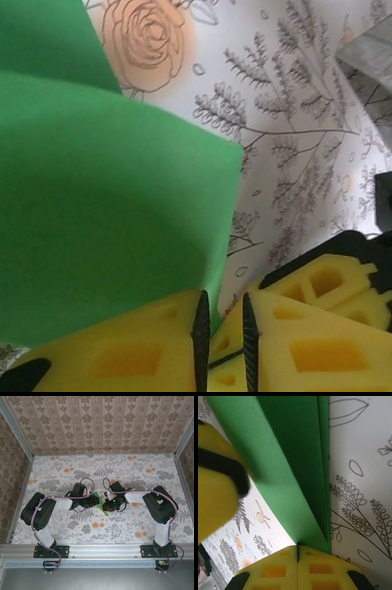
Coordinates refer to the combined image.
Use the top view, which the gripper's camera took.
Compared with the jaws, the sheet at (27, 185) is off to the left.
